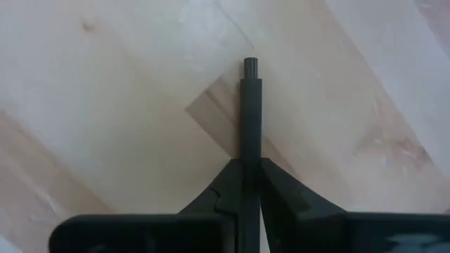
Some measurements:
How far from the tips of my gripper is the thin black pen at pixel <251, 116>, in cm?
About 2.6 centimetres.
